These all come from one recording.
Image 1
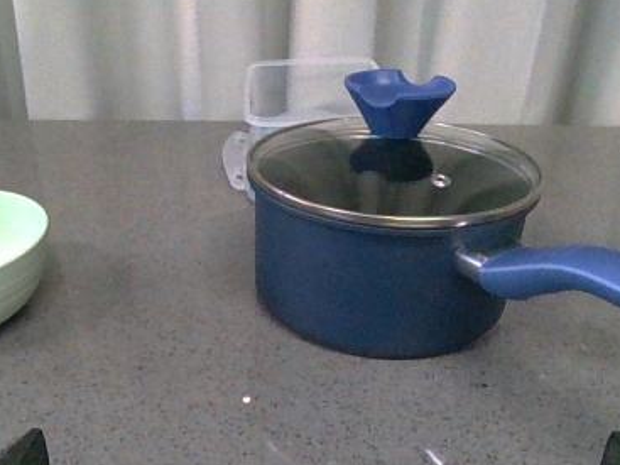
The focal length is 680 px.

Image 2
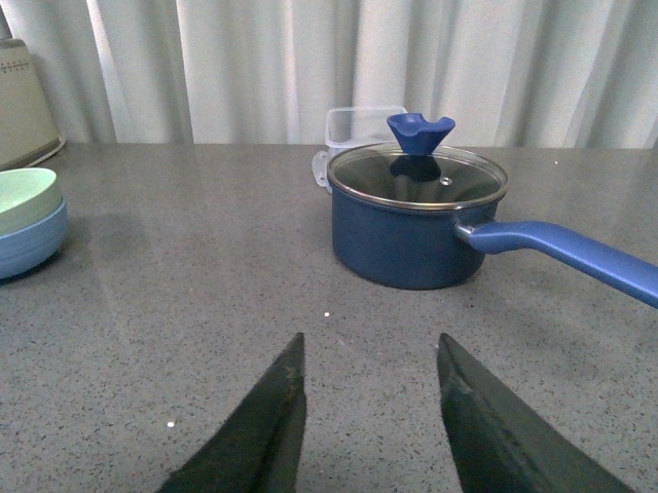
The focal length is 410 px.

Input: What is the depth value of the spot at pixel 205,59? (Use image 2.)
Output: 71.3 cm.
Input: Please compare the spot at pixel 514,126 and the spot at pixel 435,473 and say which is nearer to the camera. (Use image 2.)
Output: The spot at pixel 435,473.
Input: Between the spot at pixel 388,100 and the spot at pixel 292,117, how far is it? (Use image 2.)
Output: 18.2 cm.
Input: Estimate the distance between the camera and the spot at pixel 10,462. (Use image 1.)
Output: 8.4 cm.
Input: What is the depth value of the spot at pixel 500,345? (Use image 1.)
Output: 40.1 cm.
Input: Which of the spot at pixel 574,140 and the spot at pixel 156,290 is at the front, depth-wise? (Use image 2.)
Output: The spot at pixel 156,290.
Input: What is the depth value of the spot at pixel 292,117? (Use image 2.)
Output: 77.1 cm.
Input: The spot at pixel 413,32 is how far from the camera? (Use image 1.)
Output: 78.4 cm.
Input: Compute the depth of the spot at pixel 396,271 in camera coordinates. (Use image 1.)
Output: 35.0 cm.
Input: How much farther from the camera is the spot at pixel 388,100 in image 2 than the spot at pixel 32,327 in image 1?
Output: 33.4 cm.
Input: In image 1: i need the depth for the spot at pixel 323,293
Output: 37.0 cm.
